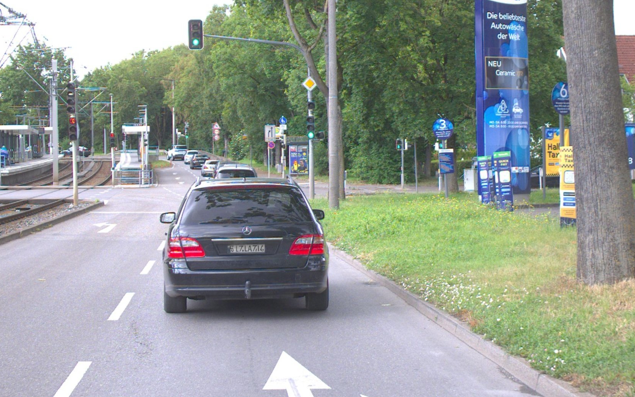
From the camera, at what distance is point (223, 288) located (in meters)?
12.8

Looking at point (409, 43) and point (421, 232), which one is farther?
point (409, 43)

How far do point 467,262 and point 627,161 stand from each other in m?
5.27

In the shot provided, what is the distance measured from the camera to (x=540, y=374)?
9.32 metres

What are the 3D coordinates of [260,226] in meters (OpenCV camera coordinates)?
(-0.56, 0.28, 12.98)

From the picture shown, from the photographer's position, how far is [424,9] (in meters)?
44.8

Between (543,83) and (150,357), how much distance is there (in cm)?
3404

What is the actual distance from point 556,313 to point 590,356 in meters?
2.31

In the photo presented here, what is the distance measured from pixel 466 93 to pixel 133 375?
37.7 m

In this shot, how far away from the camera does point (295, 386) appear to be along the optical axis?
375 inches

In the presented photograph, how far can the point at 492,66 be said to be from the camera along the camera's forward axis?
132ft

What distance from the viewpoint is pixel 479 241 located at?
20.6 meters

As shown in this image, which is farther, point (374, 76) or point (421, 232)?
point (374, 76)

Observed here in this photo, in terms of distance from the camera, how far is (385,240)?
2271 cm

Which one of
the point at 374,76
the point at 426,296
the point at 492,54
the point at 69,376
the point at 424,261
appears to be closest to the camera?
the point at 69,376

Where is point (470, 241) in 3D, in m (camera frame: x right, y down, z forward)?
(2.44, 0.68, 20.89)

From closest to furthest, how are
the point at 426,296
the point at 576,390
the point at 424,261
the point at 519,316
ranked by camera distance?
1. the point at 576,390
2. the point at 519,316
3. the point at 426,296
4. the point at 424,261

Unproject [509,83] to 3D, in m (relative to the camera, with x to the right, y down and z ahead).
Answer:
(5.88, -3.50, 40.26)

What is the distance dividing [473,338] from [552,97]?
1391 inches

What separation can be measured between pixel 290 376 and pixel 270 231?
125 inches

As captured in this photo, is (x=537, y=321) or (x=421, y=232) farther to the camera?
(x=421, y=232)

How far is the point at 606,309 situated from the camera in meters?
11.9

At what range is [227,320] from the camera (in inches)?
536
